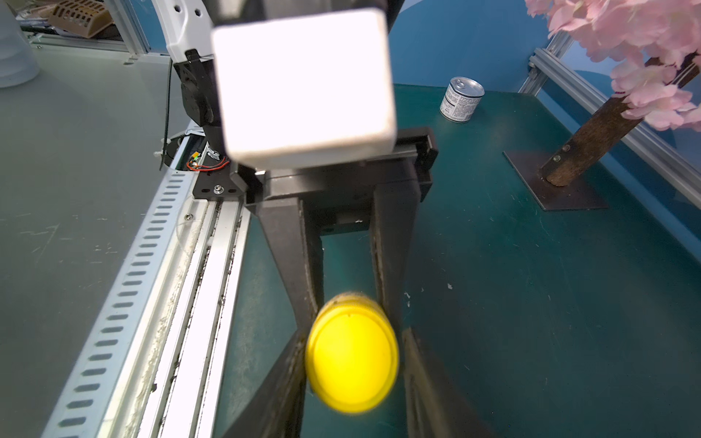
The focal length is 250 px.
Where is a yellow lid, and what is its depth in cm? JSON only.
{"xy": [351, 344], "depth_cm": 8.6}
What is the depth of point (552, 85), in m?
0.664
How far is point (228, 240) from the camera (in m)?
0.323
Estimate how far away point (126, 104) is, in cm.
45.4
